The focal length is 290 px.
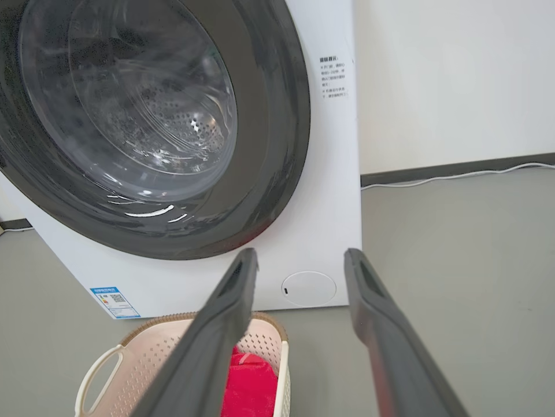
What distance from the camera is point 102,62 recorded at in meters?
0.382

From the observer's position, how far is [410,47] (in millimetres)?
617

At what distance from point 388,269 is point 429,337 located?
0.179 m

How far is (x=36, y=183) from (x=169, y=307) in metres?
0.344

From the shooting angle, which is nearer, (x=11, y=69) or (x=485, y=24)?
(x=11, y=69)

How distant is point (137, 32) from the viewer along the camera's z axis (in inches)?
13.83

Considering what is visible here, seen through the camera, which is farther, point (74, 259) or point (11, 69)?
point (74, 259)

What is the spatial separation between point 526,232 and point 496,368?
0.377m

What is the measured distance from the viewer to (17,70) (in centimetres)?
38.4

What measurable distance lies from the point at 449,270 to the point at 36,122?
0.808m

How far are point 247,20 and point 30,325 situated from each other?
0.919 metres

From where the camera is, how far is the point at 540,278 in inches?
21.35

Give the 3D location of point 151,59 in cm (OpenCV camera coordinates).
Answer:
(-16.2, -19.0, 37.1)

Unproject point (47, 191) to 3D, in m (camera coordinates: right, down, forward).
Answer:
(-0.360, -0.027, 0.460)

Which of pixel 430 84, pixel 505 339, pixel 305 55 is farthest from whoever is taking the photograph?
pixel 430 84

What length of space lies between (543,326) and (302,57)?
0.616 metres

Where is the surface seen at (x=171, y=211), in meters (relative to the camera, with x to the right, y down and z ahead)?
(-0.163, 0.006, 0.455)

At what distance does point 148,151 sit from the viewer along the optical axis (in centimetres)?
44.4

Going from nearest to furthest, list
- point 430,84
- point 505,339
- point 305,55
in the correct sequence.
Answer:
point 305,55
point 505,339
point 430,84

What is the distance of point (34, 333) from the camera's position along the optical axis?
72.7 cm

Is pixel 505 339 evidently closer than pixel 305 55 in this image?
No

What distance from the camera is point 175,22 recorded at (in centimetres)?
33.8

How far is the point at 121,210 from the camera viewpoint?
1.545 feet
